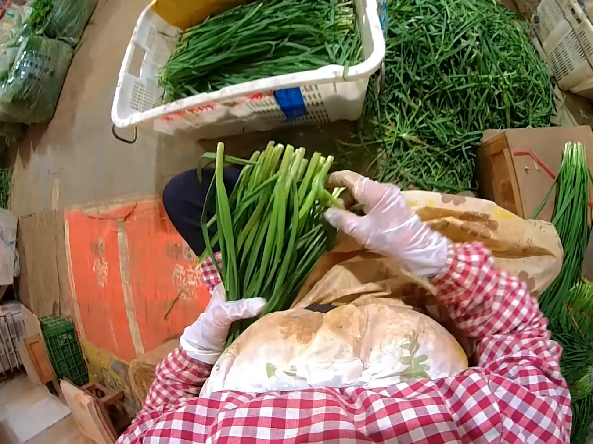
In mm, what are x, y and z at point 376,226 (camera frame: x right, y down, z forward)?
(78, 4, 258)

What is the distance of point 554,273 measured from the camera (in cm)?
27.8

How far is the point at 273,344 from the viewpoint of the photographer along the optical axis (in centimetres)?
22.3

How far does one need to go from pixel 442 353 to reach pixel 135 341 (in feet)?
4.05

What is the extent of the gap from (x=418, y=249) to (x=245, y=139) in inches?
34.74

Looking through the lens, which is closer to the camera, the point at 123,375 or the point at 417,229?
the point at 417,229

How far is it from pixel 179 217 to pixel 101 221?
3.099 ft

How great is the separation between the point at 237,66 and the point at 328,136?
1.149 feet

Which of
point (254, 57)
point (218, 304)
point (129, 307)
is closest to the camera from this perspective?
point (218, 304)

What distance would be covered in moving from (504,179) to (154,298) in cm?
120.9

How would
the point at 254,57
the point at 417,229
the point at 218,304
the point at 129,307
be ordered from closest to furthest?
the point at 417,229
the point at 218,304
the point at 254,57
the point at 129,307

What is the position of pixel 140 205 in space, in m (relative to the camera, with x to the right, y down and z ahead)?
(-0.623, -0.067, 0.944)

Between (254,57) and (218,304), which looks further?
(254,57)

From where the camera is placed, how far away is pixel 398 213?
24.8 centimetres

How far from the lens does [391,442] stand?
0.356ft

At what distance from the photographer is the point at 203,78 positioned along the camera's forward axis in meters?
0.65

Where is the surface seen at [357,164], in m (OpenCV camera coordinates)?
(0.178, -0.172, 0.772)

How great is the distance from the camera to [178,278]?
0.90m

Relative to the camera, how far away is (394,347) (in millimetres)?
190

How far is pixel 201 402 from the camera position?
0.542 feet

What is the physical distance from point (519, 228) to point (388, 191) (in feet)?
0.79

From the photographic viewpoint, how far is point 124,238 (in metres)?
0.97
